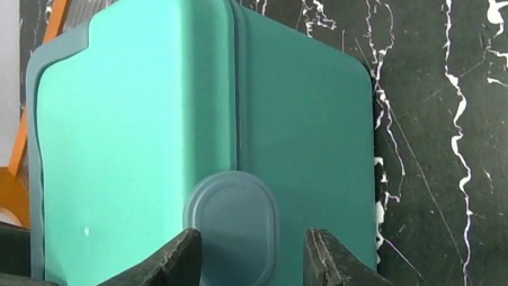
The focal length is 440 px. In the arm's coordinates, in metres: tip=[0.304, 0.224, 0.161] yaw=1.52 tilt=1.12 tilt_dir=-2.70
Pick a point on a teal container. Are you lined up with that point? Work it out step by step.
Teal container: pixel (183, 112)
Spot straight below the gripper: (280, 234)
Error right in the picture ≈ -0.029 m
Error up in the picture ≈ 0.045 m
Picture right, in the arm's axes = (cos(yaw), sin(yaw)) = (cos(1.52), sin(1.52)) = (0.051, 0.999)
Picture up, in the arm's axes = (-sin(yaw), cos(yaw)) = (-0.999, 0.051)
Move = error right × picture right + error up × picture up = -0.029 × (0.051, 0.999) + 0.045 × (-0.999, 0.051) = (-0.046, -0.027) m
New position = tip + move = (0.304, 0.224) + (-0.046, -0.027) = (0.258, 0.197) m
Distance to move = √((-0.046)² + (-0.027)²) = 0.053 m
Lined up (within 0.02 m)? 0.053 ≥ 0.02, so no
